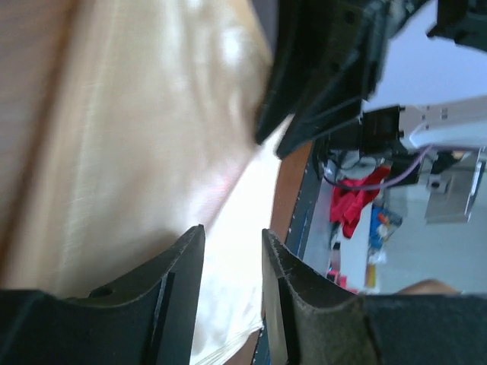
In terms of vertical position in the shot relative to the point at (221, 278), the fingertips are further up.
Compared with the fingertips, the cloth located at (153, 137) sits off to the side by 0.036 m to the left.
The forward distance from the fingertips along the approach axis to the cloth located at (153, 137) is 0.030 m.
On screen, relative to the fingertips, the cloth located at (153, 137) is higher.
